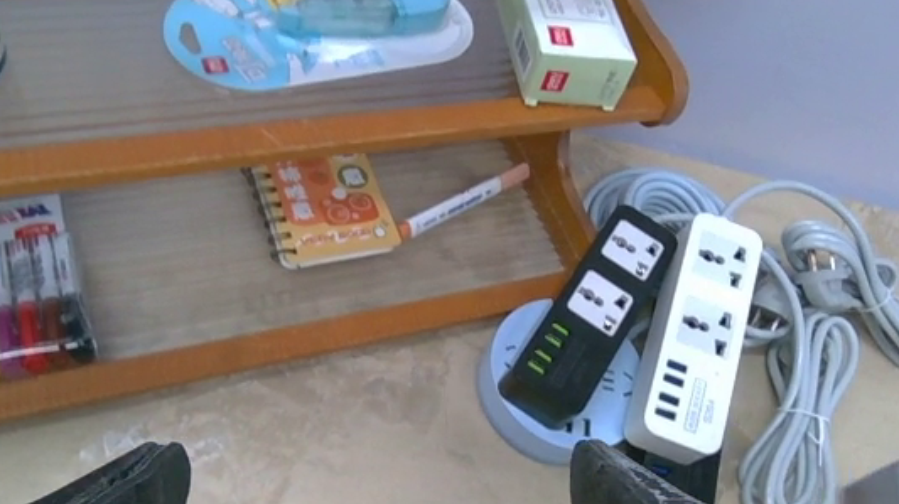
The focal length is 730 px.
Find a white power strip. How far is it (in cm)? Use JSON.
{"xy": [689, 369], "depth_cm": 43.6}
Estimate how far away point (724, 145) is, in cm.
62.6
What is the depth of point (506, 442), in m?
0.47
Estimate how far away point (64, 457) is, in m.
0.41
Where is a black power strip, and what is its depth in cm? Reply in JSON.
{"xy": [599, 304], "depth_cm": 45.6}
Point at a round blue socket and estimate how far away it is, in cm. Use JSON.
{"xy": [594, 420], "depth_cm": 45.7}
